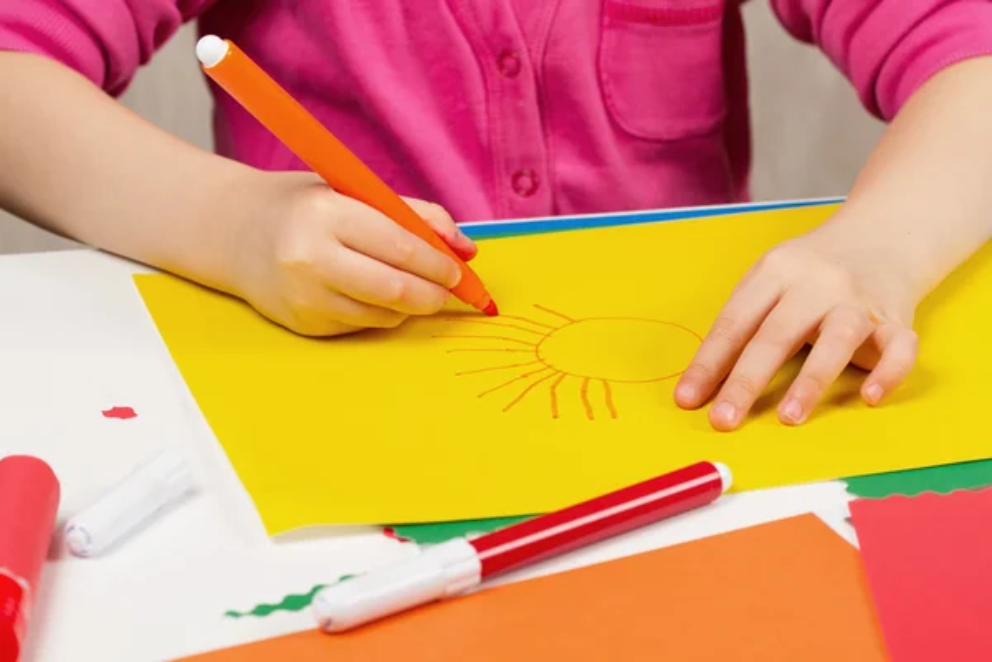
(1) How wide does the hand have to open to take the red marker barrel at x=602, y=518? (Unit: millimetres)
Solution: 12 mm
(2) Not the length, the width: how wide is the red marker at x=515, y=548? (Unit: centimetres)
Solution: 1.1 cm
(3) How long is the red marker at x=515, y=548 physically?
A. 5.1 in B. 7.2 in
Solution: A. 5.1 in
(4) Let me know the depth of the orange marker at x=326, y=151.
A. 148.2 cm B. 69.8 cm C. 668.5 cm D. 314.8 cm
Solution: B. 69.8 cm
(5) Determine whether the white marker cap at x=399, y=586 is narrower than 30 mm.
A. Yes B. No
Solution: A. Yes
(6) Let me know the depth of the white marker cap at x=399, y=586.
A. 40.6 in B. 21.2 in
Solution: B. 21.2 in
